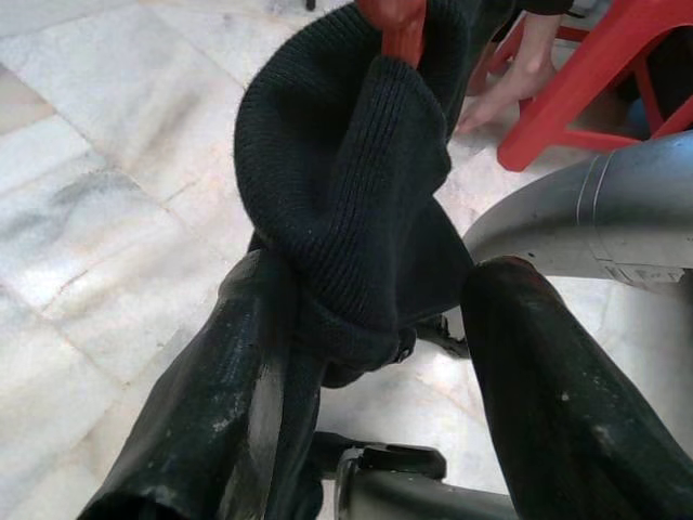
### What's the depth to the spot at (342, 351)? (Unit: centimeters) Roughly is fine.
9

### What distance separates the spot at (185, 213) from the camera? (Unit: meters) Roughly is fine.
0.80

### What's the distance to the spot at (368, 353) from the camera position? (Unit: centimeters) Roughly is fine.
9

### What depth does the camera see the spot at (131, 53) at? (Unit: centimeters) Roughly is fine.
91

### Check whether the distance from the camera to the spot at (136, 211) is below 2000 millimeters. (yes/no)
yes

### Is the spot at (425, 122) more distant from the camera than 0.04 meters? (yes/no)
yes

